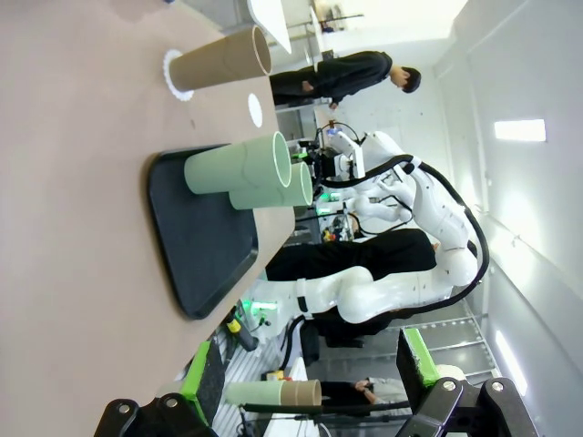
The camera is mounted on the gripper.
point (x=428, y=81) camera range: 178.5 inches
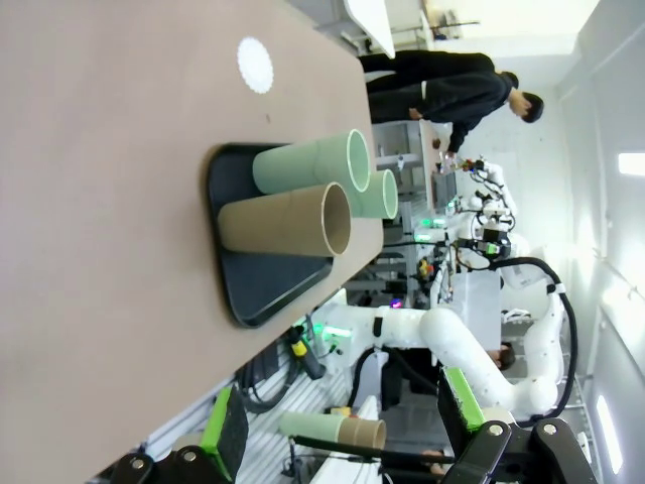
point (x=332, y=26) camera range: 48.9 inches
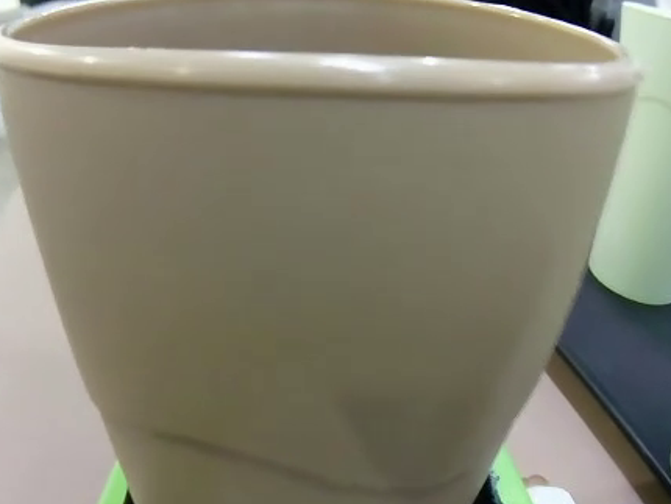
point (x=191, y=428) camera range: 2.6 inches
